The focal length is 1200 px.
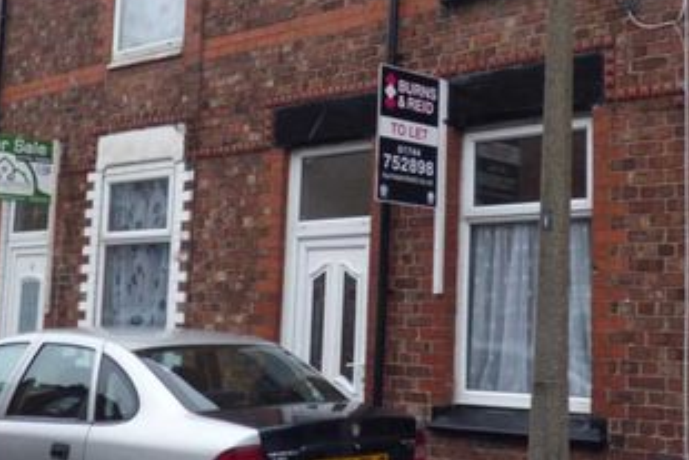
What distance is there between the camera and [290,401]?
6429 millimetres

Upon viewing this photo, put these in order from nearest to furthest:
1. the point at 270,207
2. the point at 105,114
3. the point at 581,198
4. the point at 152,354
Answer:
the point at 152,354
the point at 581,198
the point at 270,207
the point at 105,114

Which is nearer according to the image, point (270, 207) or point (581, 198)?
point (581, 198)

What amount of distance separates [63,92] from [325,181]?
397 centimetres

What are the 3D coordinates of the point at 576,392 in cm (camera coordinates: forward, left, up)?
(762, -147, -102)

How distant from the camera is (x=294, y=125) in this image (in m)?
9.55

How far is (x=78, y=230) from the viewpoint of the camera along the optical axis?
11801mm

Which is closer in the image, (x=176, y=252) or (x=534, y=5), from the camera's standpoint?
(x=534, y=5)

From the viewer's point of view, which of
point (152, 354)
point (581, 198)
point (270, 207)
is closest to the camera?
point (152, 354)

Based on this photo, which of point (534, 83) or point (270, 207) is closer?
point (534, 83)

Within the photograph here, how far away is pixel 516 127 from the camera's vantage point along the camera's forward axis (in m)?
8.17

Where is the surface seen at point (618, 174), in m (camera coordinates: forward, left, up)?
(7.36, -1.69, 0.34)

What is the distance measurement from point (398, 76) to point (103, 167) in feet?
17.4

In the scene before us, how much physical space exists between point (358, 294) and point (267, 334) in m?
0.91

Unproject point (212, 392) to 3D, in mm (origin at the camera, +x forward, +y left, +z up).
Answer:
(6189, 674, -824)

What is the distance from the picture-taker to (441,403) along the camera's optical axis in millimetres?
8302

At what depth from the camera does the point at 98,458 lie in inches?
240

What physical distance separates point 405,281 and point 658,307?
2.08 meters

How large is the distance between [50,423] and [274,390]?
122 centimetres

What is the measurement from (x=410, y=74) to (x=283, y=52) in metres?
2.98

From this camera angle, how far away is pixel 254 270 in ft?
32.2

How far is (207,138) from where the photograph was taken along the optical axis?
1043 centimetres

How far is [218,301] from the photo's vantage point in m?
10.1
